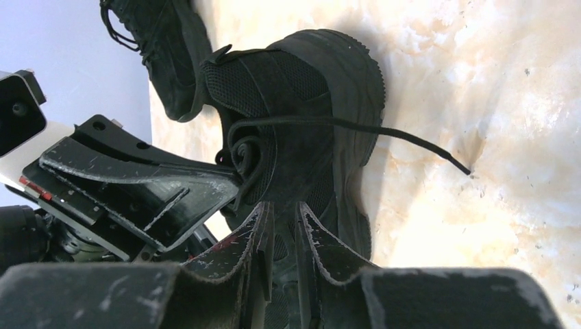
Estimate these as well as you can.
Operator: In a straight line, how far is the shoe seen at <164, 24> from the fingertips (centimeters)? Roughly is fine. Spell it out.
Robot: thirty-five centimetres
